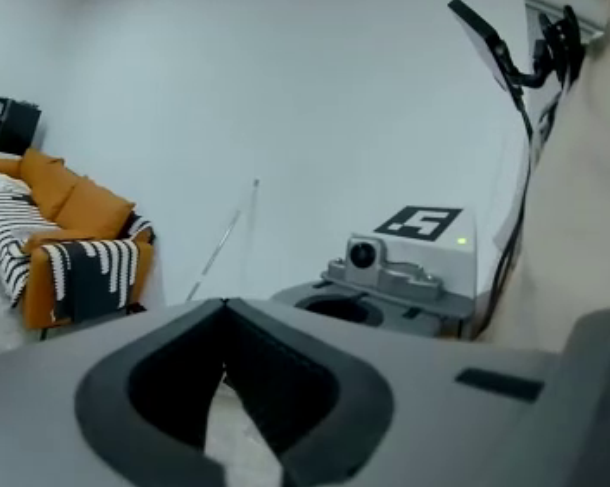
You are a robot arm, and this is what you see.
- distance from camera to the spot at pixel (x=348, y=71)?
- The depth is 111.5 centimetres.
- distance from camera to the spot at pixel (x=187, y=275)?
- The depth is 138.0 centimetres.
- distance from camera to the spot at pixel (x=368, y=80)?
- The depth is 110.8 centimetres.
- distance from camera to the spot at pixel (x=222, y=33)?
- The depth is 118.1 centimetres.
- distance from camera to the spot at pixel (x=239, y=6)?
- The depth is 113.8 centimetres.
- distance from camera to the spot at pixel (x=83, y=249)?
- The depth is 87.3 centimetres.
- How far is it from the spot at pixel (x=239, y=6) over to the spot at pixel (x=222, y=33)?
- Looks like 22.0 centimetres.
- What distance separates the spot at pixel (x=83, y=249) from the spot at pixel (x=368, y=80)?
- approx 152.3 centimetres
